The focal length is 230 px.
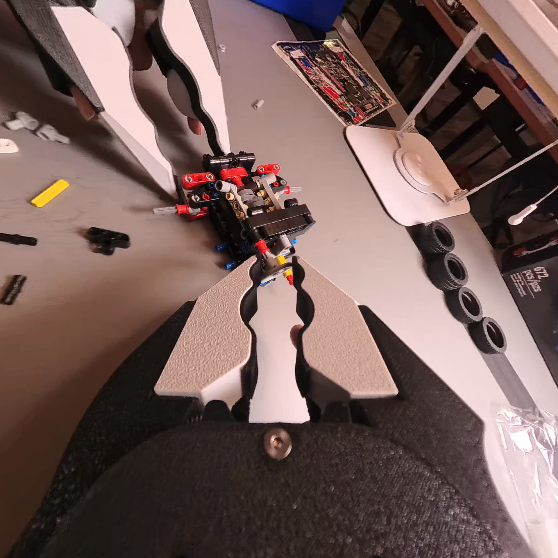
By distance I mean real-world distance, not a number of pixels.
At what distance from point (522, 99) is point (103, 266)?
1.657m

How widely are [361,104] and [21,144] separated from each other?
426 mm

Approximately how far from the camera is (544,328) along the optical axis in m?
0.323

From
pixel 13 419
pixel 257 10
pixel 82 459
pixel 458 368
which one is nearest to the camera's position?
pixel 82 459

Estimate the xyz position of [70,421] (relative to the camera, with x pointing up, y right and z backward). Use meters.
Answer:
(-0.072, -0.106, -0.119)

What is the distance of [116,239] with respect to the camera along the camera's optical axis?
0.151 m

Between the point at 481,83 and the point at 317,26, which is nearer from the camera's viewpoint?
the point at 317,26

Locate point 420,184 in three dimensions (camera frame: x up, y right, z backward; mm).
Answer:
(140, 210, -346)

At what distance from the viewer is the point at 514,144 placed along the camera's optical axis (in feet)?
3.916

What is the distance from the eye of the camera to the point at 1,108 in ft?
0.520

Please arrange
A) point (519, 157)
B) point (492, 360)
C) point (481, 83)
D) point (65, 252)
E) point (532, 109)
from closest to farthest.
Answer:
point (65, 252) → point (492, 360) → point (532, 109) → point (519, 157) → point (481, 83)

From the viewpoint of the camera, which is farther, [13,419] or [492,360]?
[492,360]

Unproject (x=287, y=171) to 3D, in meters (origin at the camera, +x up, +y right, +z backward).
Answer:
(0.115, 0.009, -0.252)

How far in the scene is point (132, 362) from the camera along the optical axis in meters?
0.071

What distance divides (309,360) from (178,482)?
42 millimetres

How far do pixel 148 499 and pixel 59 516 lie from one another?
0.017 m

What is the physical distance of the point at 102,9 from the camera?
0.133 metres

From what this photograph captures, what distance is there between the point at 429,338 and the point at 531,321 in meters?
0.220

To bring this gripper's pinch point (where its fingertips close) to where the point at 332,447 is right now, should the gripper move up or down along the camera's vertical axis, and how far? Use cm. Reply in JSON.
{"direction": "down", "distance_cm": 5.0}

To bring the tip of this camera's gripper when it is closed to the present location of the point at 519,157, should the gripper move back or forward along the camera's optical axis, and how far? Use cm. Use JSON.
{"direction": "forward", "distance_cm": 104.6}

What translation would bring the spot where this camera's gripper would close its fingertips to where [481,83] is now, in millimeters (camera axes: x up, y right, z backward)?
(1122, 1177, -1208)

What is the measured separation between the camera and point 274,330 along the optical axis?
0.594 feet

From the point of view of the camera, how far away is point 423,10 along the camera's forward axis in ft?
4.323

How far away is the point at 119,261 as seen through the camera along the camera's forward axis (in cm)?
15.4

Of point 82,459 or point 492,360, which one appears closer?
point 82,459

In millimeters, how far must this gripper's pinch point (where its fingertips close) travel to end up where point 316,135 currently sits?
228

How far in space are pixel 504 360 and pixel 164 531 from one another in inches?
15.40
